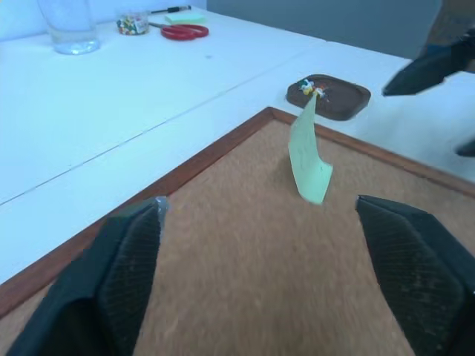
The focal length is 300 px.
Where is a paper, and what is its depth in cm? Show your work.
Pixel: (312, 172)
Opposite edges: (299, 115), (320, 203)
Span in the image = sqrt((320 - 299)^2 + (203 - 115)^2) = 90 px
True span: about 6.8 cm
Depth = focal length * true span / span in the image = 300 * 6.8 / 90 = 22.7 cm
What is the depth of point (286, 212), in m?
0.211
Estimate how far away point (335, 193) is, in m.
0.229
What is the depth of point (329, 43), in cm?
61.3
